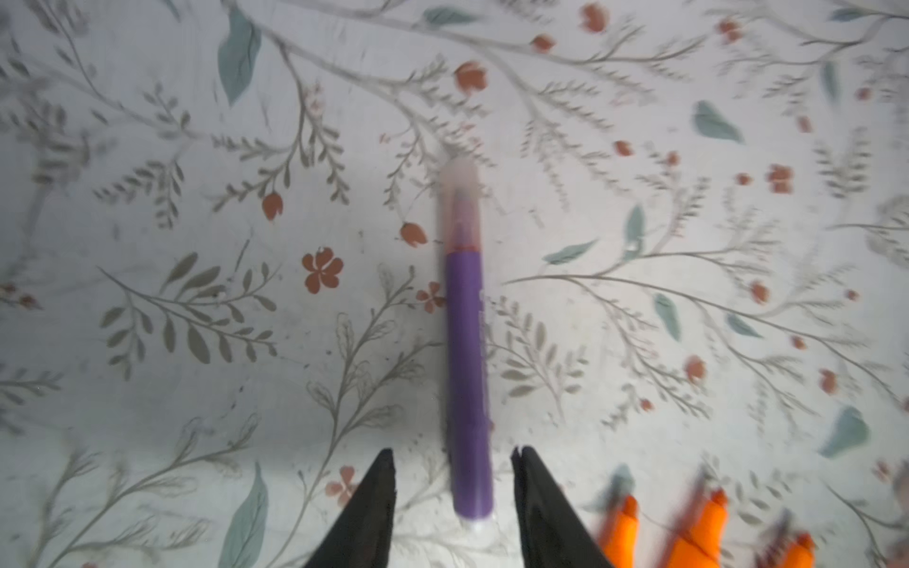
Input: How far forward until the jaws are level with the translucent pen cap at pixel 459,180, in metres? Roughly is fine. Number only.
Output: 0.08
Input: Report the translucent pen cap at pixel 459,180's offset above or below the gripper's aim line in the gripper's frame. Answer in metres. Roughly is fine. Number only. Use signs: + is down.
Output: -0.06
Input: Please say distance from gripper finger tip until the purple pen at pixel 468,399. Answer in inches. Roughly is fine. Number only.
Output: 1
